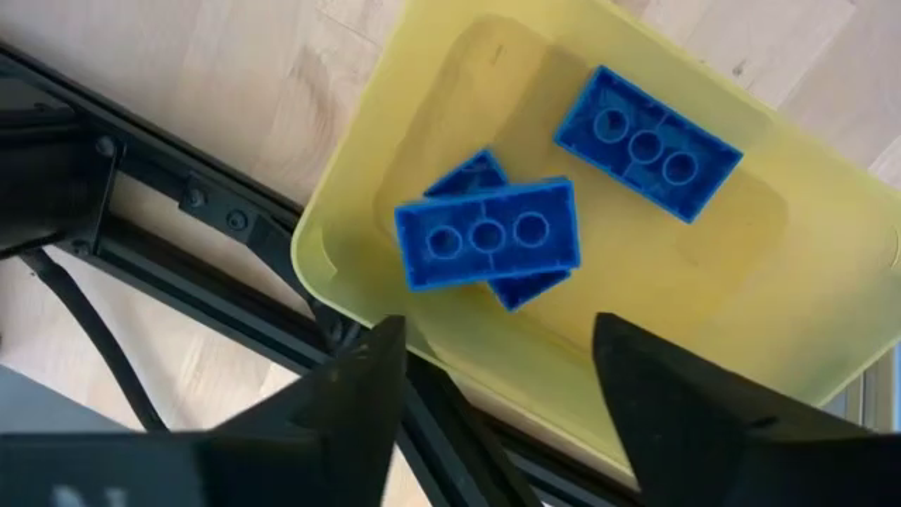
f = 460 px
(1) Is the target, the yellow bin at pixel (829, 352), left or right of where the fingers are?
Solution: Right.
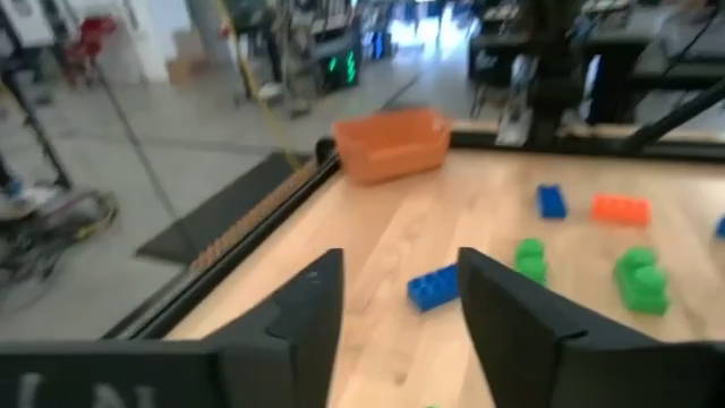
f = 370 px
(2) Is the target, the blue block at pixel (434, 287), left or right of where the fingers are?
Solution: Right.
